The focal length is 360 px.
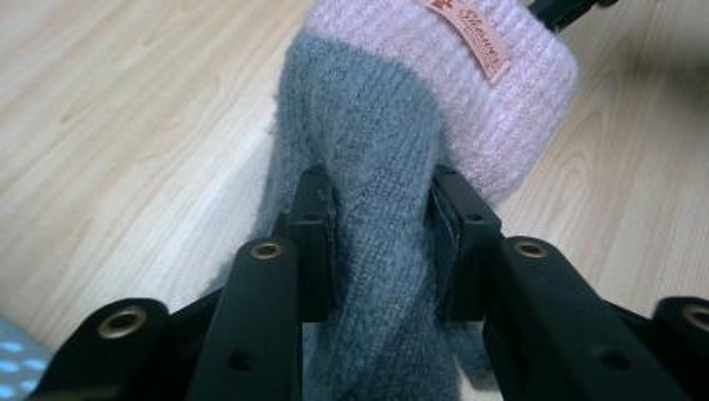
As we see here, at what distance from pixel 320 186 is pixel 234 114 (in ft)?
0.553

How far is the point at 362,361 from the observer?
0.269 ft

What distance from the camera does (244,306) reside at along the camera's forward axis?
0.061 meters

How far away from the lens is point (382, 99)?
9.7cm

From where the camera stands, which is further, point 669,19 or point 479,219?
point 669,19

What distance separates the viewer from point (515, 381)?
0.067 metres

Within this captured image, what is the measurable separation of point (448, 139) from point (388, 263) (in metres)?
0.051

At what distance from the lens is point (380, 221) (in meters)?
0.087

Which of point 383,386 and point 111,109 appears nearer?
point 383,386

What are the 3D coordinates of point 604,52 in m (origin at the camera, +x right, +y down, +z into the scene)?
(0.184, -0.109, 0.265)

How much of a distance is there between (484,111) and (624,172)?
173 millimetres

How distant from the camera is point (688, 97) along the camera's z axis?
252 mm

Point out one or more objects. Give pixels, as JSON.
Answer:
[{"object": "small pink label", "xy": [475, 37]}]

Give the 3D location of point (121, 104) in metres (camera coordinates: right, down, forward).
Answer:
(-0.154, -0.064, 0.238)

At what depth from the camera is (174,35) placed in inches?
10.19

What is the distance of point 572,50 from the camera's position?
0.265 m

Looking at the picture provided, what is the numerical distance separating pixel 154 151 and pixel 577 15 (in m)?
0.252

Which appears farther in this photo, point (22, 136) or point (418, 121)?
point (22, 136)
